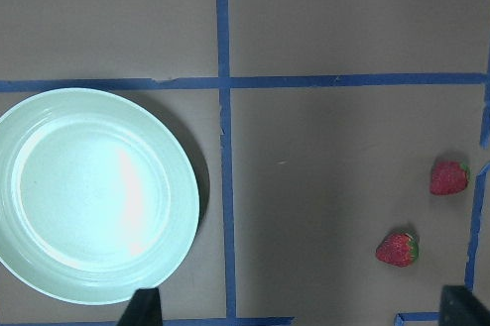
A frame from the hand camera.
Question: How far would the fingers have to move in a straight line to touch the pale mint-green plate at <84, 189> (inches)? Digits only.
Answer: 12.9

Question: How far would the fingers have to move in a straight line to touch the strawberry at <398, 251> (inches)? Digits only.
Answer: 11.6

